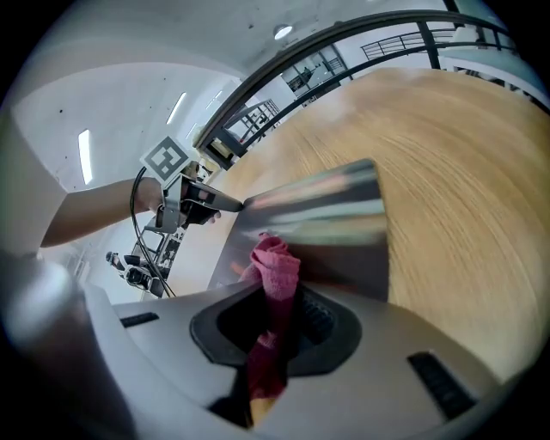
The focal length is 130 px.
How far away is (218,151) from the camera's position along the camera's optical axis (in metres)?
0.752

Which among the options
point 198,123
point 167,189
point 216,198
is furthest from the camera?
point 198,123

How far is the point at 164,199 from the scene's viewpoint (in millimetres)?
162

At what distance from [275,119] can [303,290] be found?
0.771 meters

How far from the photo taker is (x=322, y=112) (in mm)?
301

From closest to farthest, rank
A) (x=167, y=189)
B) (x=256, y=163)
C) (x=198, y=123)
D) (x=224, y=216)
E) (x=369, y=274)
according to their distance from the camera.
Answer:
(x=369, y=274)
(x=167, y=189)
(x=224, y=216)
(x=256, y=163)
(x=198, y=123)

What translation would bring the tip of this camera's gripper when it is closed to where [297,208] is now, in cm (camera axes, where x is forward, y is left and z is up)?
(5.5, -3.0, 6.2)

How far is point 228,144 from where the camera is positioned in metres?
0.681

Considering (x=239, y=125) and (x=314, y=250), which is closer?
(x=314, y=250)

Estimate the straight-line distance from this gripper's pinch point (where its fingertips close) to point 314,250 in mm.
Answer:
46

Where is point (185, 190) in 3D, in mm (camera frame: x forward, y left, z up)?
(188, 159, 43)

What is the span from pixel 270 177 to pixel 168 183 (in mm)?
185

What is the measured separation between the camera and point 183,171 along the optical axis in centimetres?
17.1

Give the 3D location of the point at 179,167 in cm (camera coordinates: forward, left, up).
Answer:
(16.0, 15.1, 7.3)

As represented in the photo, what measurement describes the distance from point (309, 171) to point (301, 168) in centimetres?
2.4

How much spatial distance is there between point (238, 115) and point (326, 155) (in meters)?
1.606

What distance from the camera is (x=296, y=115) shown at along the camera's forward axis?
0.446m

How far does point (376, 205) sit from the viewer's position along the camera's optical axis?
0.321 ft

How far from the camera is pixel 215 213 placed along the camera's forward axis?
0.261m

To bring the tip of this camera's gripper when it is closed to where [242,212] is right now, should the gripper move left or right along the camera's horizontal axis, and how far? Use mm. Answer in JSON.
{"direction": "left", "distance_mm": 67}

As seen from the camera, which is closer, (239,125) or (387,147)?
(387,147)

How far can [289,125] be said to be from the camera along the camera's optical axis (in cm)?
40.9

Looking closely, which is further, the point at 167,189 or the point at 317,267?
the point at 167,189

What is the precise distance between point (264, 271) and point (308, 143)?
0.253m

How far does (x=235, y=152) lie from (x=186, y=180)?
64.1 centimetres

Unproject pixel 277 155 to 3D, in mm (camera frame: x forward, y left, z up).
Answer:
(310, 5, 151)

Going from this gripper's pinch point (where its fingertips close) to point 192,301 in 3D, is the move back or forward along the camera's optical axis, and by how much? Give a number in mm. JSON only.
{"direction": "back", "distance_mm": 48}
